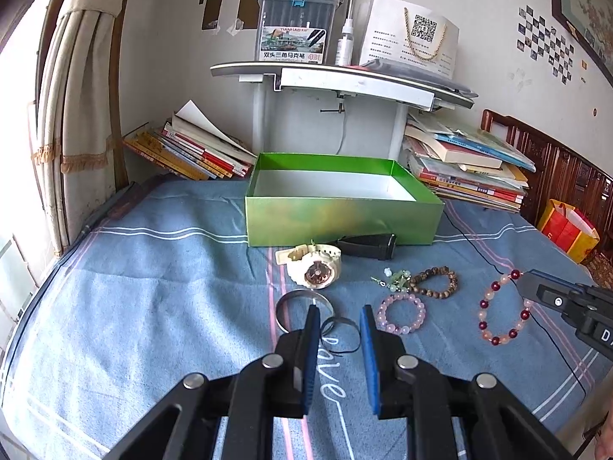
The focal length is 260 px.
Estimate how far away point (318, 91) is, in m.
0.568
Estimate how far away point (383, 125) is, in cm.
64.3
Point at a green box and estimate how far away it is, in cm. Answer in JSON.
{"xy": [301, 198], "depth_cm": 30.2}
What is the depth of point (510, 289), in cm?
31.1
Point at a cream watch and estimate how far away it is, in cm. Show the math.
Pixel: (313, 266)
Edges: (287, 266), (340, 266)
Span in pixels = 340 − 287 = 53 px
True span ≈ 5.8 cm
Depth = focal length × true span / span in pixels = 260 × 5.8 / 53 = 28.5 cm
